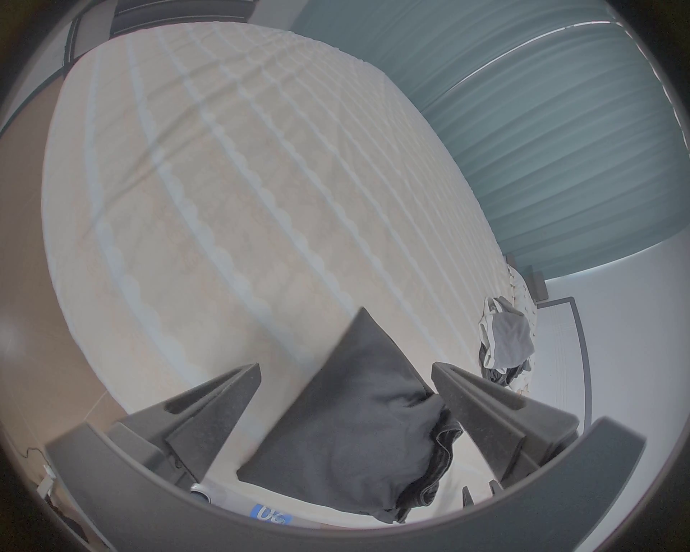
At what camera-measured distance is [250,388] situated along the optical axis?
80mm

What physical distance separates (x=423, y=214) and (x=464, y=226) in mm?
304

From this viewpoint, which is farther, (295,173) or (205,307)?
(295,173)

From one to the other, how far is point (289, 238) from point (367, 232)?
117 mm

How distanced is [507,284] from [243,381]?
129.1 centimetres

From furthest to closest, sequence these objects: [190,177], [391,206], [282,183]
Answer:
[391,206] → [282,183] → [190,177]

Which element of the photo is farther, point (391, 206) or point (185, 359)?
point (391, 206)

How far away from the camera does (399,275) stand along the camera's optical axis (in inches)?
10.97

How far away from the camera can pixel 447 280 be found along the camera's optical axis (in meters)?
0.38

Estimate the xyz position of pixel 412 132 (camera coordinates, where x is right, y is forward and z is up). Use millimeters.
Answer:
(247, 553, 523)

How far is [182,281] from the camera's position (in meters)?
0.12

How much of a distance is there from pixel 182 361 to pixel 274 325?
8.2cm

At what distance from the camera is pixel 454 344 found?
337 millimetres

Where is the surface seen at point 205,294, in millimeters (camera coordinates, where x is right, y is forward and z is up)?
(-113, 130, -15)

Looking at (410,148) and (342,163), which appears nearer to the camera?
(342,163)

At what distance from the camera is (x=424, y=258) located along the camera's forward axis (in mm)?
338

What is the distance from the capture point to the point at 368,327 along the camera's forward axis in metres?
0.21

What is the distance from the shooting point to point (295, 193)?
206 millimetres

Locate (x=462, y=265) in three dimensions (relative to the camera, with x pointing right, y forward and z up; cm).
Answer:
(32.5, 46.1, 2.9)

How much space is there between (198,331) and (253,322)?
1.80 inches

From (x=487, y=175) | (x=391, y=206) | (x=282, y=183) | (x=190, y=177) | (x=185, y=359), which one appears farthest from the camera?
(x=487, y=175)

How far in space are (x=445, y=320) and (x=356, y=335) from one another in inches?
9.18

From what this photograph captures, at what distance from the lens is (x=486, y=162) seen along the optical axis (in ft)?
3.31
